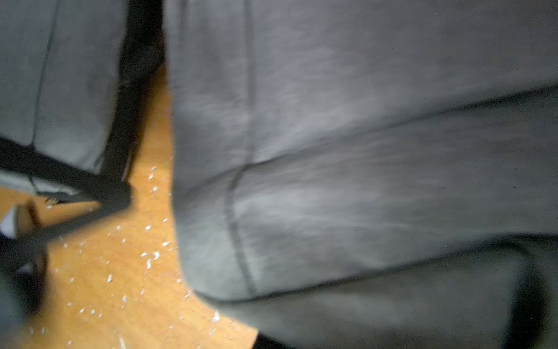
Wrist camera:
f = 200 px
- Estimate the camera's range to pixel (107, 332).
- 7.7 inches.
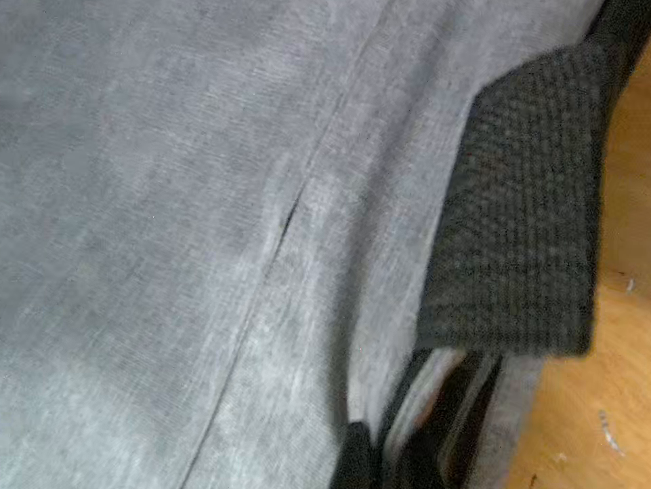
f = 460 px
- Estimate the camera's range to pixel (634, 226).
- 5.8 inches.
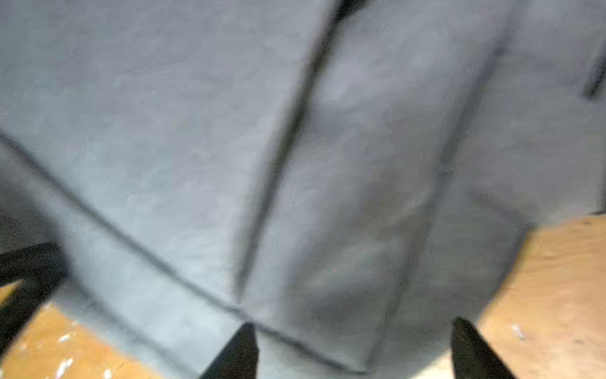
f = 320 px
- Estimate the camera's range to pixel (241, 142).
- 4.5 inches.
